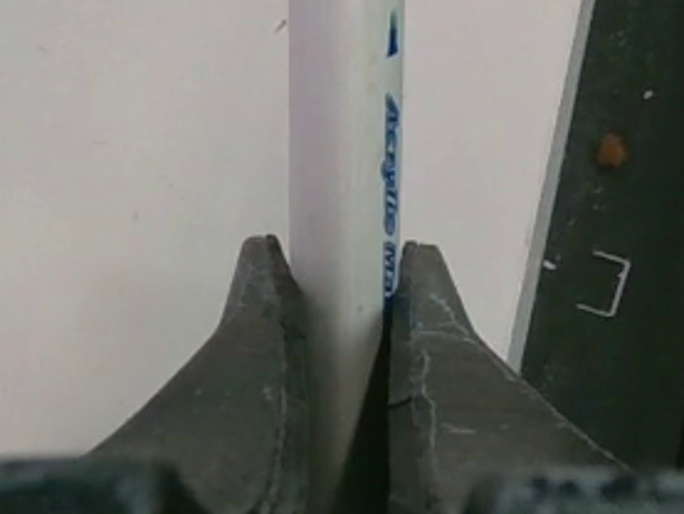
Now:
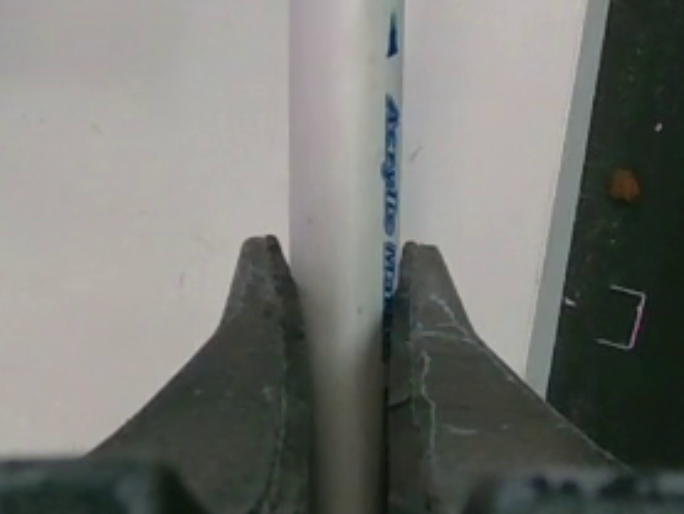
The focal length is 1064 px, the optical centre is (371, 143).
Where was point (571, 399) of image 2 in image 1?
[547, 364]
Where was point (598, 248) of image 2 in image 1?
[583, 212]
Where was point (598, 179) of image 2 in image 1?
[584, 142]
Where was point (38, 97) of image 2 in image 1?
out of view
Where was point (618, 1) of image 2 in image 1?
out of view
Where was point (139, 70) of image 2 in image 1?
out of view
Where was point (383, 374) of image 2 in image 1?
on the gripper
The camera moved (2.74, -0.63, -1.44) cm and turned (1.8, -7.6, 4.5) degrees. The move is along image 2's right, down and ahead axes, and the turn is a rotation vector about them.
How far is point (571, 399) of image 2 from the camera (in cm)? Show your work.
Match in image 1: (547, 364)
Lens distortion: small
Corrected for the turn = (547, 364) rotated by (-1.8, 7.6, -4.5) degrees = (717, 386)
Disparity in x = 717 - 571 = 146 px
Pixels from centre = 717 - 371 = 346 px
Depth = (focal length * move right - pixels from centre * move ahead) / disparity = (1064 * 2.74 - 346 * (-1.44)) / 146 = (2915.36 - (-498.24)) / 146 = 3413.6 / 146 = 23.4 cm
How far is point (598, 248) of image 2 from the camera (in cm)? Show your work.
Match in image 1: (583, 212)
Lens distortion: small
Corrected for the turn = (583, 212) rotated by (-1.8, 7.6, -4.5) degrees = (742, 226)
Disparity in x = 742 - 598 = 144 px
Pixels from centre = 742 - 371 = 371 px
Depth = (focal length * move right - pixels from centre * move ahead) / disparity = (1064 * 2.74 - 371 * (-1.44)) / 144 = (2915.36 - (-534.24)) / 144 = 3449.6 / 144 = 24.0 cm
